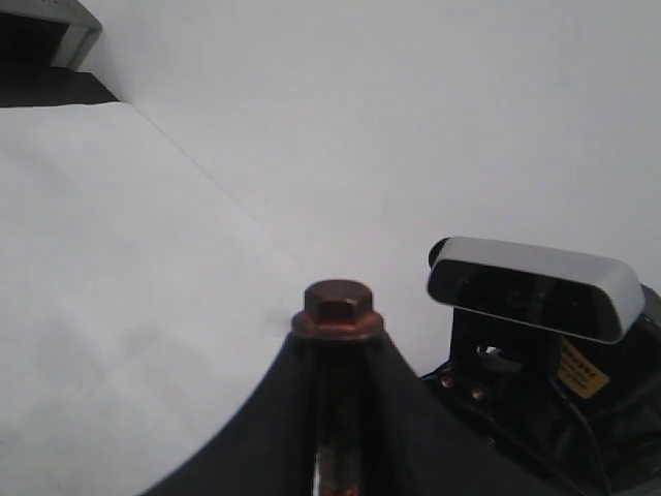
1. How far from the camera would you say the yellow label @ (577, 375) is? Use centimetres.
20.4 centimetres
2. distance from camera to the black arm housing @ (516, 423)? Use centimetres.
19.3 centimetres
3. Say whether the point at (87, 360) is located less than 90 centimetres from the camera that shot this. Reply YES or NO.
YES
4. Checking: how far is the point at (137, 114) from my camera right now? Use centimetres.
74.8 centimetres
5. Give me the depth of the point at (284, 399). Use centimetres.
8.5 centimetres
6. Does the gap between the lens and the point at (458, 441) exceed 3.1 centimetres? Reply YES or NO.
YES
